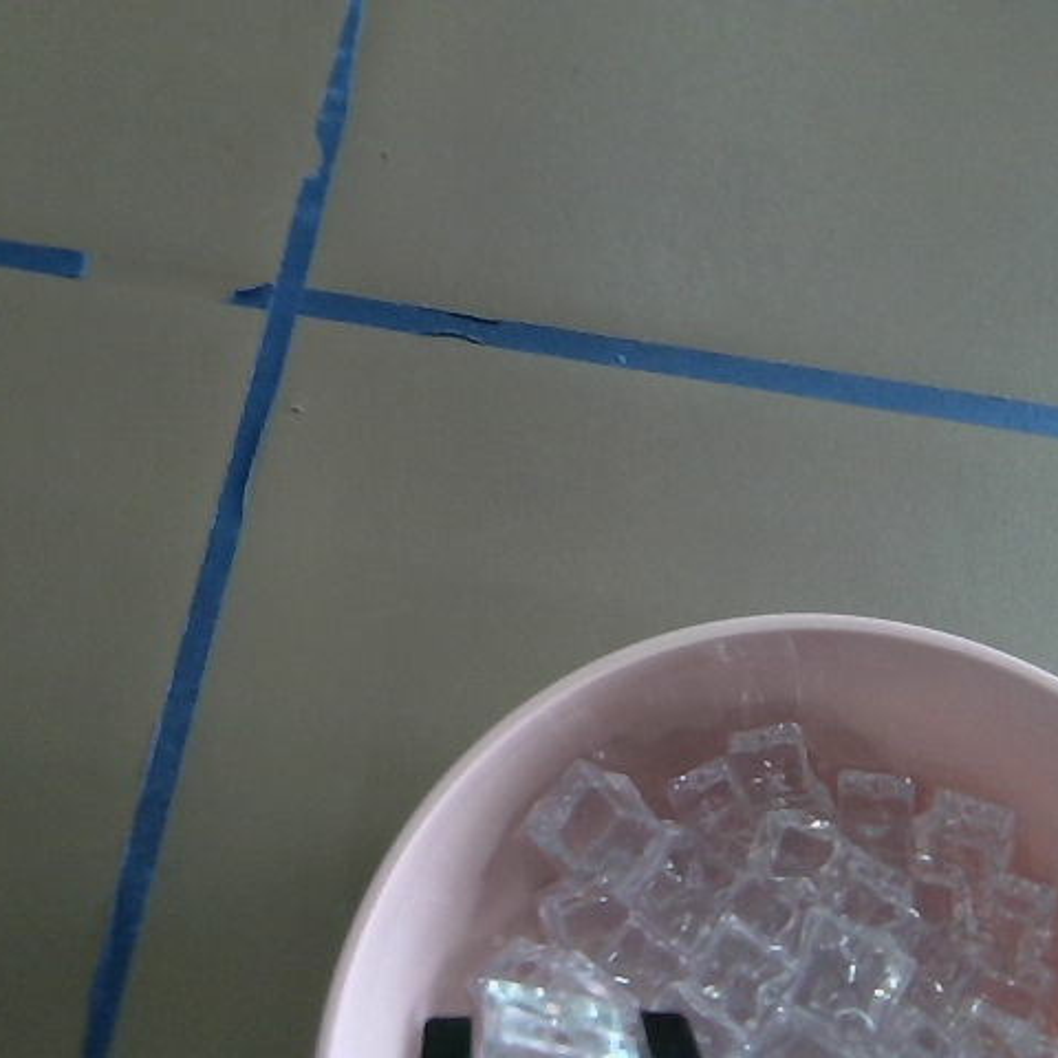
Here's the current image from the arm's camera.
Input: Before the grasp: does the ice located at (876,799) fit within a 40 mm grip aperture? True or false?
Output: true
